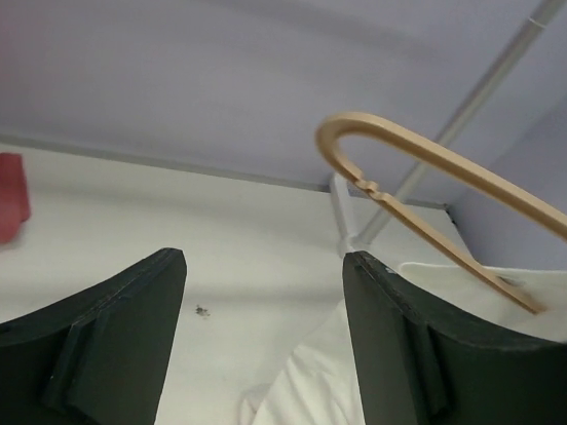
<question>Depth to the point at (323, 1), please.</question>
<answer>It's roughly 54.7 centimeters from the lens.</answer>
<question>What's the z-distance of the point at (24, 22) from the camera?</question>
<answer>It's roughly 48.3 centimeters from the lens.</answer>
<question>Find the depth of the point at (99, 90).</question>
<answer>It's 57.5 centimeters away.</answer>
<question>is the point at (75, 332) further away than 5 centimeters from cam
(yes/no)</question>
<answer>yes</answer>
